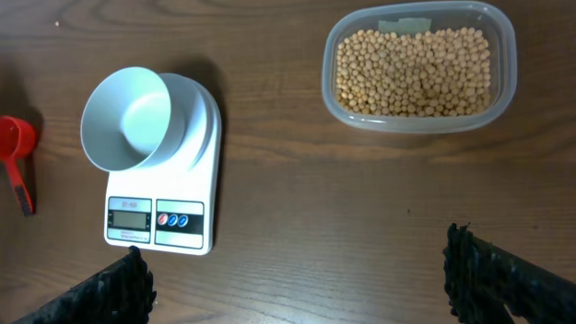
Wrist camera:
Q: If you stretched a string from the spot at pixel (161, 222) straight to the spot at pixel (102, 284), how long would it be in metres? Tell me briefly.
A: About 0.308 metres, straight-line.
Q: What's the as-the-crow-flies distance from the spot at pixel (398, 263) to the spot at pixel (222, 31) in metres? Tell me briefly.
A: They're about 0.365 metres apart.
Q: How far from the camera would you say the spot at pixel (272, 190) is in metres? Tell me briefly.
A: Around 0.352 metres.
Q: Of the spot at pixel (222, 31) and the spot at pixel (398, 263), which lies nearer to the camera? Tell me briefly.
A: The closer one is the spot at pixel (398, 263).
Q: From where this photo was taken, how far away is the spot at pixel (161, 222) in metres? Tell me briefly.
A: Looks like 0.363 metres.
